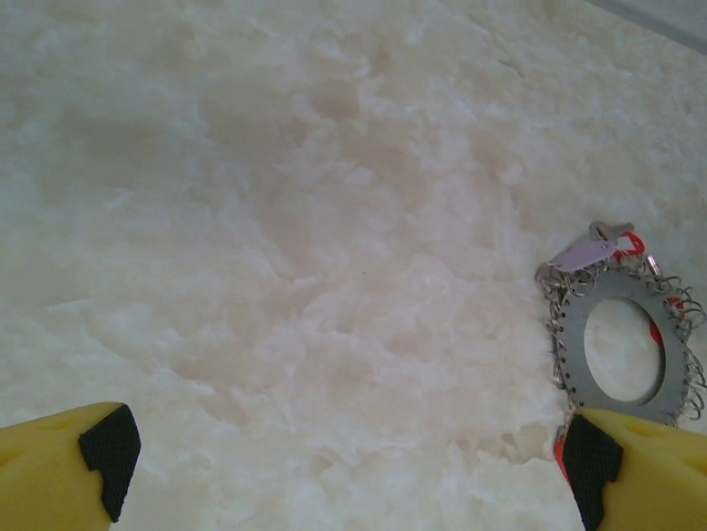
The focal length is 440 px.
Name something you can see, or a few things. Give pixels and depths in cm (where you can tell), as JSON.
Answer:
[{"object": "pale tag", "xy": [579, 254], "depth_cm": 34.6}, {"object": "ring", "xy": [618, 285]}]

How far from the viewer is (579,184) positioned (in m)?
0.375

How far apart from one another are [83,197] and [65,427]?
0.203 m

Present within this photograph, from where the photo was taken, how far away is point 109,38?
0.880ft

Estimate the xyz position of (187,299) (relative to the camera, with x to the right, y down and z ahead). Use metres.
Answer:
(-0.091, 0.017, 0.249)

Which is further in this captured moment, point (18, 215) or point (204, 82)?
point (204, 82)

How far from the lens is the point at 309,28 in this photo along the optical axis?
1.046 ft

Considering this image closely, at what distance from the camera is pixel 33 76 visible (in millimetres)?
249

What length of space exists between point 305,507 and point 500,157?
0.290 meters

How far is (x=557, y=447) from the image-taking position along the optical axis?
30.7 cm

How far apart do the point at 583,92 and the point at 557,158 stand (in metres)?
0.088

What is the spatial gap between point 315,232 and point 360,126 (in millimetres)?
90

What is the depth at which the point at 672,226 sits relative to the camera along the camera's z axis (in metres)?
0.404

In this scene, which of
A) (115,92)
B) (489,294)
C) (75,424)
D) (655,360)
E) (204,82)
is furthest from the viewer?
(655,360)

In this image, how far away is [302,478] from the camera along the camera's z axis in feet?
0.812

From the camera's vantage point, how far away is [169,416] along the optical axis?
232mm

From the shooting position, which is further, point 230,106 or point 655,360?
point 655,360

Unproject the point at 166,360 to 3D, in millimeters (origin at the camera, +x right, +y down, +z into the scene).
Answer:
(-99, 50, 238)
